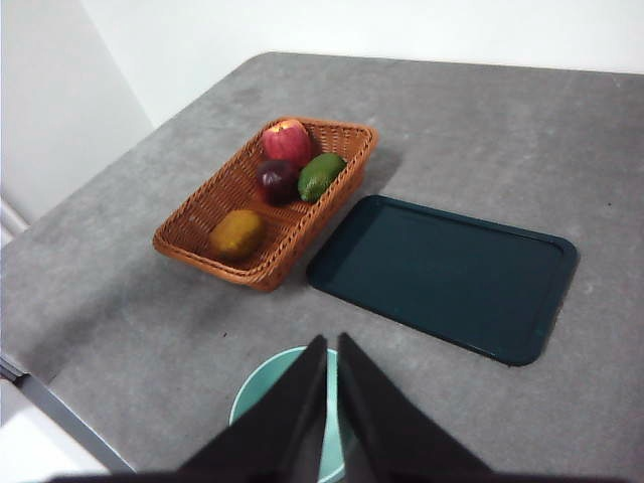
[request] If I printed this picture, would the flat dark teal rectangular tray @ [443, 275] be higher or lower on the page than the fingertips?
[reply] higher
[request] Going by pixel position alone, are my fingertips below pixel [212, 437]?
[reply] no
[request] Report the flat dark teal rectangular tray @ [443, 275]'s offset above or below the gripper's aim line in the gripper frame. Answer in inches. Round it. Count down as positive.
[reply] 6
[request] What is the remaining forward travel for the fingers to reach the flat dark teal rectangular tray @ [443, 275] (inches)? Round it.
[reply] 14
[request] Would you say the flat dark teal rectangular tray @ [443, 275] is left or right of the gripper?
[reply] right
